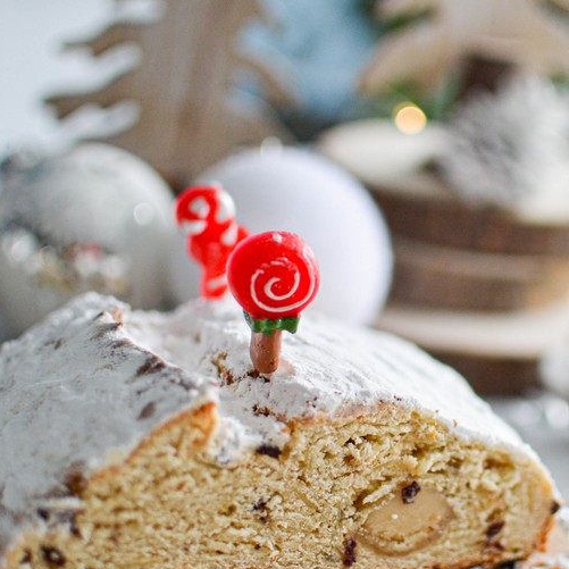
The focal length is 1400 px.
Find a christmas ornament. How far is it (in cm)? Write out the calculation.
Pixel: (310, 217)
Edges: (206, 172), (390, 272)
Apparent size = √((390 − 206)² + (272 − 172)²) = 209 px
True size ≈ 7.1 cm
Distance from the camera = focal length × true size ÷ apparent size = 1400 × 7.1 ÷ 209 = 47.6 cm
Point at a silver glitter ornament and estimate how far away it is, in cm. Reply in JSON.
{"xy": [76, 231], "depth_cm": 47.3}
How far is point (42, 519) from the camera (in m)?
0.321
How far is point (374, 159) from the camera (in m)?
0.566
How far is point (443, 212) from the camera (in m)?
0.529
